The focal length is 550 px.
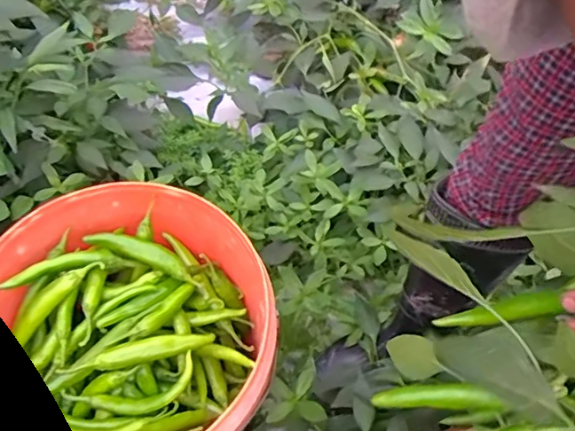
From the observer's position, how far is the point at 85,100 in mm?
907

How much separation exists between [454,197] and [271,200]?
0.371 metres

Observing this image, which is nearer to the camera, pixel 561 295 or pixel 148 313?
pixel 561 295

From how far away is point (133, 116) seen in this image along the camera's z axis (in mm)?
966

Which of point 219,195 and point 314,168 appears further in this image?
point 219,195

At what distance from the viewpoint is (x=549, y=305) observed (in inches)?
16.82

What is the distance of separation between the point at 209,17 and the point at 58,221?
101.5 cm

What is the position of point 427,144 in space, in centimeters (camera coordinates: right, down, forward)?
(23.1, -11.6, 91.5)

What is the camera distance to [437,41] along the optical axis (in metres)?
0.975

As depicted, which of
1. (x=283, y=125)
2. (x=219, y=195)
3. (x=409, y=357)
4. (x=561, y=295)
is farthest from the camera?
(x=283, y=125)

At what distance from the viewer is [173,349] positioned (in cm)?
59.0

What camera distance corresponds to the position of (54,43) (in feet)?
2.709

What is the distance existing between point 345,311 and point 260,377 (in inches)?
14.56

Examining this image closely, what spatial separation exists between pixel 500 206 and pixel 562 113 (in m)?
0.120

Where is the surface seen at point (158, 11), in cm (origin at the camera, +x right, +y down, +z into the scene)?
(-31.3, -49.4, 134.5)

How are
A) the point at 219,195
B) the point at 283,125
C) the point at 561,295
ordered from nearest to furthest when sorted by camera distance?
the point at 561,295
the point at 219,195
the point at 283,125

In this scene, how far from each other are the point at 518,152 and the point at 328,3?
2.711ft

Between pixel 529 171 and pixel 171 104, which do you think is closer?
pixel 529 171

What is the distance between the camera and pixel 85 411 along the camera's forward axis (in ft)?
1.906

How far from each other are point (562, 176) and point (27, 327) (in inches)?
21.67

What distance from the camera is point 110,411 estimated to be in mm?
574

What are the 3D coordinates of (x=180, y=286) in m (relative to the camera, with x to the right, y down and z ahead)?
(-0.122, 0.081, 0.632)

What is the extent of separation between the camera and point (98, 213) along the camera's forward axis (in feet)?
2.102
